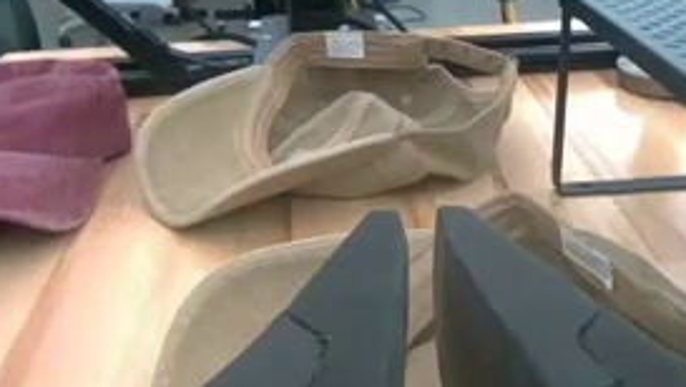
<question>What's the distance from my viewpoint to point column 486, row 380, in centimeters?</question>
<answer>approximately 8.6 cm</answer>
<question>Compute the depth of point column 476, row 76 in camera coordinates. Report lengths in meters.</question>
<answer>approximately 0.646 m</answer>
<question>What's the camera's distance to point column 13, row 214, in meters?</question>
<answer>approximately 0.490 m</answer>
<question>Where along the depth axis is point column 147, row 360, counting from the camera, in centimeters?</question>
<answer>approximately 40.7 cm</answer>
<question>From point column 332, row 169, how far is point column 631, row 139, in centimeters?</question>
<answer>approximately 24.5 cm</answer>
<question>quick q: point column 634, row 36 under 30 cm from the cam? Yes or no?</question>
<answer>no</answer>
